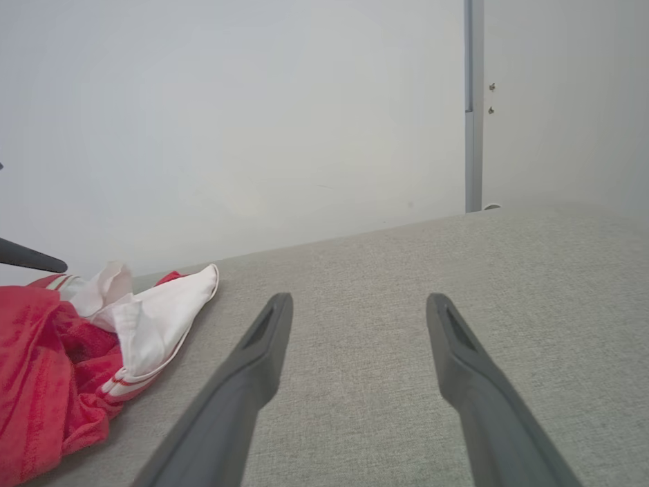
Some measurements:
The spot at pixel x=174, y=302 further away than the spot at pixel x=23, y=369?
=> yes
